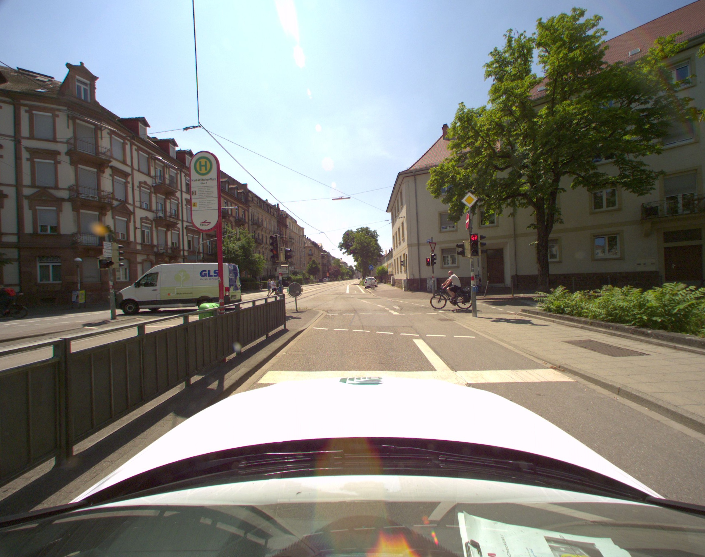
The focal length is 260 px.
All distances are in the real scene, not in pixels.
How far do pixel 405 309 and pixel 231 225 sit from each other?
41.3 m

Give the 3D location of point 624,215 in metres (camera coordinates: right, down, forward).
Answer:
(16.46, -3.73, 16.28)

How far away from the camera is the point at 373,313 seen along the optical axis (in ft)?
37.1

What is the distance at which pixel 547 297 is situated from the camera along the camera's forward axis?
878cm

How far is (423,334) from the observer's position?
7.15 meters

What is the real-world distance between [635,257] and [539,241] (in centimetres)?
594

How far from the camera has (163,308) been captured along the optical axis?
13574mm

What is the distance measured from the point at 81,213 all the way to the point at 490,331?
1197 inches

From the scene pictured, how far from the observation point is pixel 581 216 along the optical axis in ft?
57.7

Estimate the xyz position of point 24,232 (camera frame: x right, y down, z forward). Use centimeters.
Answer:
(-2502, -332, 1983)

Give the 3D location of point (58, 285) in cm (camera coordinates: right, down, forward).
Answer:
(-2321, 67, 2048)

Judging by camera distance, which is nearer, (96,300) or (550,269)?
(550,269)

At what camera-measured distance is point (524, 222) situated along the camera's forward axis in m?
19.4

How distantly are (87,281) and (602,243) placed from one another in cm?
3867

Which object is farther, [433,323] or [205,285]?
[205,285]

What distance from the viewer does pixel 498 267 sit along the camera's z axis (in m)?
21.0

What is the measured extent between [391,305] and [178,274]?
36.8ft

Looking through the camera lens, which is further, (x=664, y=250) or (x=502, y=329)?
(x=664, y=250)

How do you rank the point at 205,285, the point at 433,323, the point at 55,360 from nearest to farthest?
the point at 55,360 → the point at 433,323 → the point at 205,285

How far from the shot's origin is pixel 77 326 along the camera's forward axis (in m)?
9.67

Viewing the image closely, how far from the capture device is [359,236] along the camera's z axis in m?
51.9

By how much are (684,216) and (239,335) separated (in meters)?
22.1

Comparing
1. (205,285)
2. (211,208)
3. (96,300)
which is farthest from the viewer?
(96,300)
